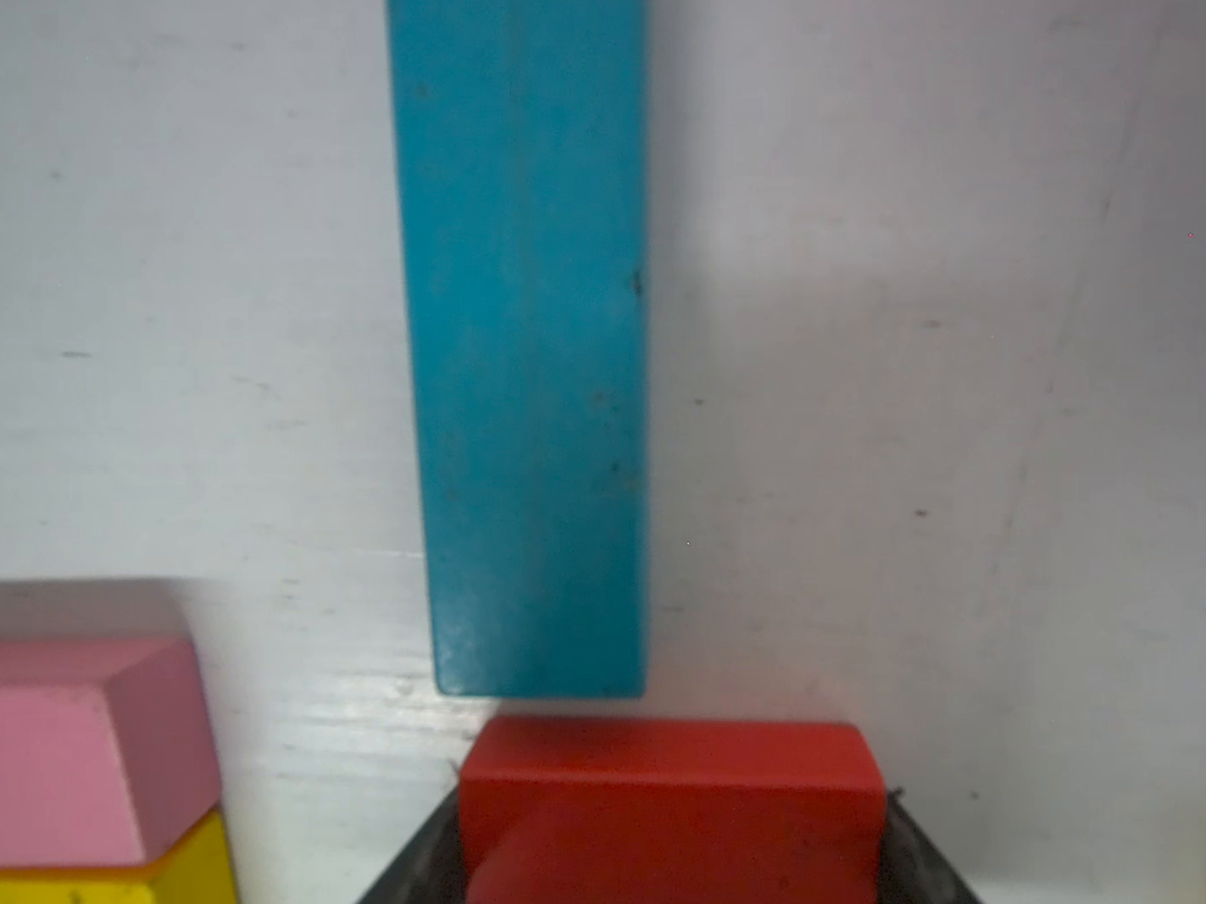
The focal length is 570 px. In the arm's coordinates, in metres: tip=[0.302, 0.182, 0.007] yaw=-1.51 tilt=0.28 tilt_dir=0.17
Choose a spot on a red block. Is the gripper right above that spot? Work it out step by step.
Red block: pixel (670, 830)
Where the gripper would land: (654, 819)
Offset right in the image ≈ 0.003 m
Offset up in the image ≈ 0.012 m
Image right, in the arm's axes = (cos(yaw), sin(yaw)) = (cos(-1.51), sin(-1.51)) = (0.061, -0.998)
Image up, in the arm's axes = (-sin(yaw), cos(yaw)) = (0.998, 0.061)
Move = offset right * image right + offset up * image up = 0.003 * (0.061, -0.998) + 0.012 * (0.998, 0.061) = (0.012, -0.002) m
Goal = tip + move = (0.302, 0.182) + (0.012, -0.002) = (0.314, 0.180) m
Distance to move = sqrt(0.012^2 + (-0.002)^2) = 0.012 m
Lined up (within 0.02 m)? 0.012 < 0.02, so yes
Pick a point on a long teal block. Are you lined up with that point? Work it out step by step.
Long teal block: pixel (529, 338)
Where the gripper would land: (654, 819)
Offset right in the image ≈ -0.015 m
Offset up in the image ≈ 0.072 m
Image right, in the arm's axes = (cos(yaw), sin(yaw)) = (cos(-1.51), sin(-1.51)) = (0.061, -0.998)
Image up, in the arm's axes = (-sin(yaw), cos(yaw)) = (0.998, 0.061)
Move = offset right * image right + offset up * image up = -0.015 * (0.061, -0.998) + 0.072 * (0.998, 0.061) = (0.071, 0.019) m
Goal = tip + move = (0.302, 0.182) + (0.071, 0.019) = (0.373, 0.201) m
Distance to move = sqrt(0.071^2 + 0.019^2) = 0.073 m
Lined up (within 0.02 m)? 0.073 >= 0.02, so no
